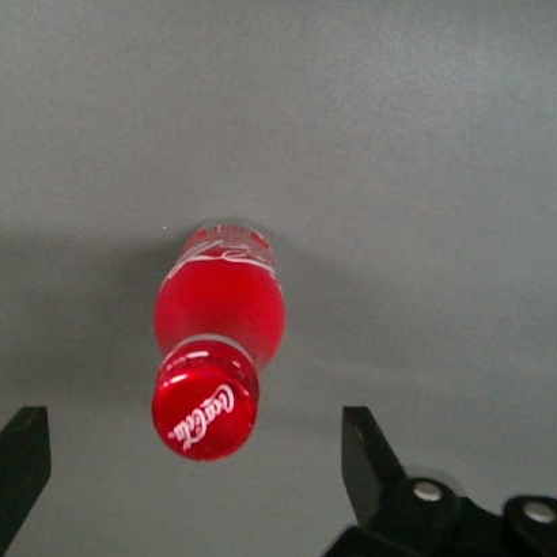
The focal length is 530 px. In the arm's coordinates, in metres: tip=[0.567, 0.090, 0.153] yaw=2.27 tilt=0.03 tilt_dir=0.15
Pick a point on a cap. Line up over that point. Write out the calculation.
Cap: pixel (205, 400)
Going straight down, the gripper lands at: (212, 285)
Gap right in the picture ≈ 0.007 m
Gap up in the picture ≈ 0.020 m (measured in the arm's xy plane; from this camera angle, the point appears below the landing spot)
Picture right, in the arm's axes = (cos(yaw), sin(yaw)) = (cos(2.27), sin(2.27)) = (-0.644, 0.765)
Picture up, in the arm's axes = (-sin(yaw), cos(yaw)) = (-0.765, -0.644)
Move = gap right * picture right + gap up * picture up = 0.007 * (-0.644, 0.765) + 0.020 * (-0.765, -0.644) = (-0.020, -0.008) m
Target = tip + move = (0.567, 0.090) + (-0.020, -0.008) = (0.547, 0.082) m
Distance to move = sqrt((-0.020)^2 + (-0.008)^2) = 0.022 m
Already lined up (within 0.02 m)? 0.022 >= 0.02, so no
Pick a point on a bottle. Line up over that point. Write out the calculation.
Bottle: pixel (220, 306)
Going straight down, the gripper lands at: (212, 285)
Gap right in the picture ≈ 0.009 m
Gap up in the picture ≈ 0.028 m (measured in the arm's xy plane; from this camera angle, the point appears below the landing spot)
Picture right, in the arm's axes = (cos(yaw), sin(yaw)) = (cos(2.27), sin(2.27)) = (-0.644, 0.765)
Picture up, in the arm's axes = (-sin(yaw), cos(yaw)) = (-0.765, -0.644)
Move = gap right * picture right + gap up * picture up = 0.009 * (-0.644, 0.765) + 0.028 * (-0.765, -0.644) = (-0.027, -0.011) m
Target = tip + move = (0.567, 0.090) + (-0.027, -0.011) = (0.540, 0.079) m
Distance to move = sqrt((-0.027)^2 + (-0.011)^2) = 0.029 m
Already lined up (within 0.02 m)? 0.029 >= 0.02, so no
